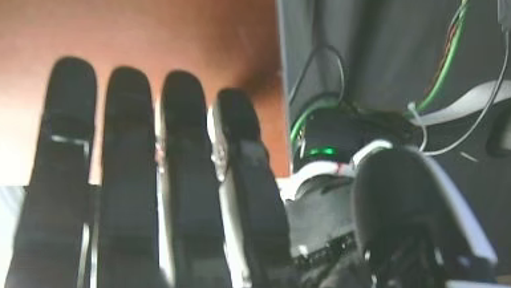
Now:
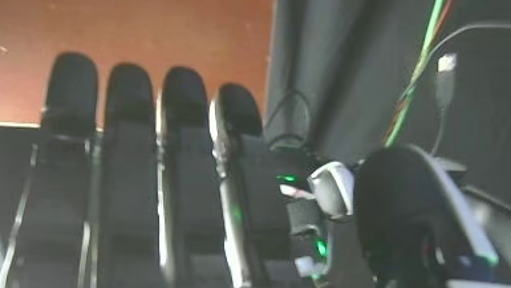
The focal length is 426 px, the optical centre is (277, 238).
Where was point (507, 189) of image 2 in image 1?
out of view
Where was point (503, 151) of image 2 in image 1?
out of view
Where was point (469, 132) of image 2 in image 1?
out of view
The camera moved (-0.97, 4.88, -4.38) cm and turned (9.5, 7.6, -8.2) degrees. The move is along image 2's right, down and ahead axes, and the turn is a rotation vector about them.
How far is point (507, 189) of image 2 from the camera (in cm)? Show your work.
In image 1: out of view, so can't triangulate
Estimated depth ≈ 114.1 cm
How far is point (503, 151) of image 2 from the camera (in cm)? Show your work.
In image 1: out of view, so can't triangulate
Estimated depth ≈ 107.3 cm
